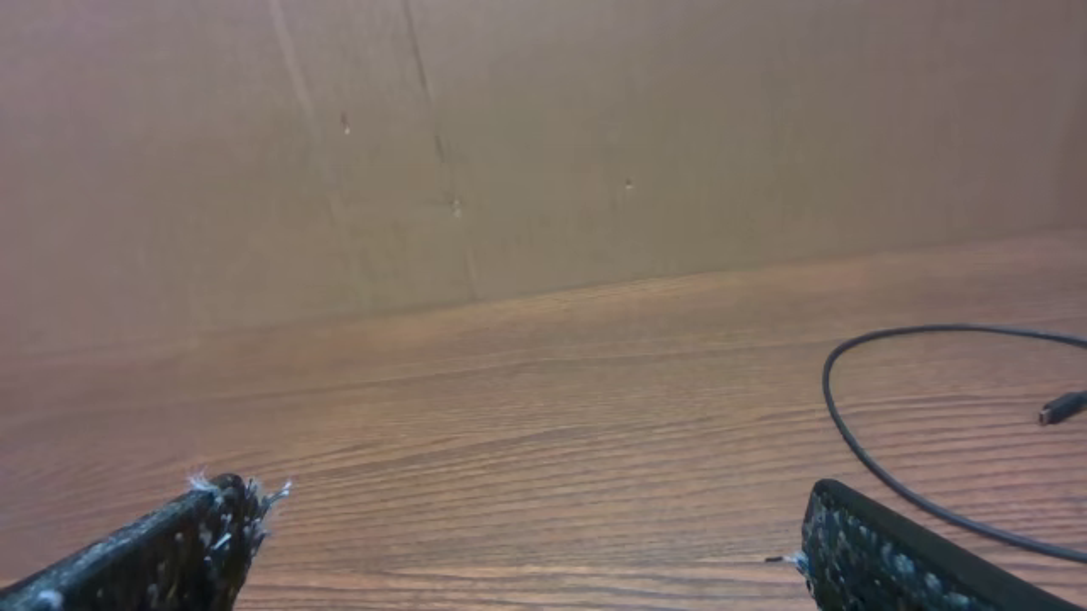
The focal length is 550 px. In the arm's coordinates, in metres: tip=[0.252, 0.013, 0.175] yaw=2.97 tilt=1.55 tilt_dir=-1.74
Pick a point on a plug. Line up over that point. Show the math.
Plug: pixel (1060, 408)
Spot straight below the gripper: below the image
Error right in the image ≈ 0.290 m
Error up in the image ≈ 0.207 m
Image right, in the arm's axes = (cos(yaw), sin(yaw)) = (cos(2.97), sin(2.97)) = (-0.985, 0.171)
Image up, in the arm's axes = (-sin(yaw), cos(yaw)) = (-0.171, -0.985)
Move = error right * image right + error up * image up = 0.290 * (-0.985, 0.171) + 0.207 * (-0.171, -0.985) = (-0.321, -0.154) m
New position = tip + move = (0.252, 0.013) + (-0.321, -0.154) = (-0.069, -0.141) m
Distance to move = sqrt((-0.321)^2 + (-0.154)^2) = 0.356 m
Lined up before moving (within 0.02 m)? 0.356 >= 0.02, so no
